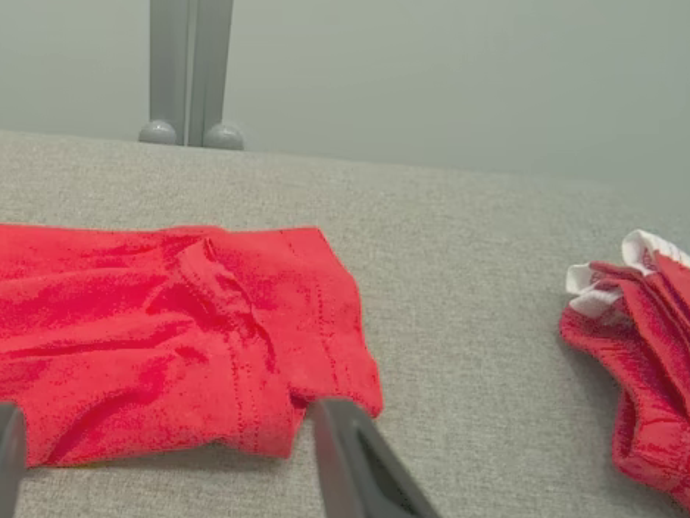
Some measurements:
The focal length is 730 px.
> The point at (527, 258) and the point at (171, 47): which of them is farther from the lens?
point at (171, 47)
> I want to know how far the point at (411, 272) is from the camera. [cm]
36.8
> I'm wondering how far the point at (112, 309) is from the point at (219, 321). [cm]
4.4
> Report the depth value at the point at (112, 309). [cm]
27.4
